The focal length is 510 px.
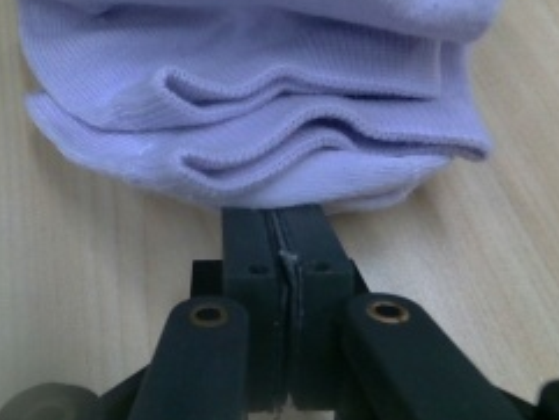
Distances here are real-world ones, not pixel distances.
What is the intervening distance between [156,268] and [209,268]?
0.127 feet

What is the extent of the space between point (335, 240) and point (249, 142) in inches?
0.87

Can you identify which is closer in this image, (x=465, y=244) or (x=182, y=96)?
(x=182, y=96)

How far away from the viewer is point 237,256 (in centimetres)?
7.2

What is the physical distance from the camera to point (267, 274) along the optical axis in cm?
6.7

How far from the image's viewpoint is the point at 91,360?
104mm

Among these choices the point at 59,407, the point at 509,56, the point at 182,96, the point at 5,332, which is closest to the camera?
the point at 59,407

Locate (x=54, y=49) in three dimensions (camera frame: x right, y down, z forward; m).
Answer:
(-0.043, -0.031, 0.093)

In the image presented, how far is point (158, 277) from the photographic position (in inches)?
4.45

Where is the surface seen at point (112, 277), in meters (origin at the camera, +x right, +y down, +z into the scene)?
(-0.038, 0.015, 0.112)

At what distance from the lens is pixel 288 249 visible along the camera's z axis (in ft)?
0.243

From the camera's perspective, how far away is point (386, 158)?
0.296ft

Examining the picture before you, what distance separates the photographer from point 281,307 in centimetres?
6.9

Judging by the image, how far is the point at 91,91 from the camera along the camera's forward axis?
90 mm

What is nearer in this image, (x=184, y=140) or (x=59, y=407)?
(x=59, y=407)

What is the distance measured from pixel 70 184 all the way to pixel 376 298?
8.8 centimetres

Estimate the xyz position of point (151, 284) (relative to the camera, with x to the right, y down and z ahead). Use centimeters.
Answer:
(-2.9, 1.7, 11.2)

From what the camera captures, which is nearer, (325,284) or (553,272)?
(325,284)

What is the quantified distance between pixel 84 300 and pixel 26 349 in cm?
1.6

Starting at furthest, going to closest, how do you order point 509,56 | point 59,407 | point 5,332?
point 509,56 > point 5,332 > point 59,407

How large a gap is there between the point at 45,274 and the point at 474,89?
0.390 feet

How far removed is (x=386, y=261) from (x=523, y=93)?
61 mm

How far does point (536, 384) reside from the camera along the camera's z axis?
4.22 inches
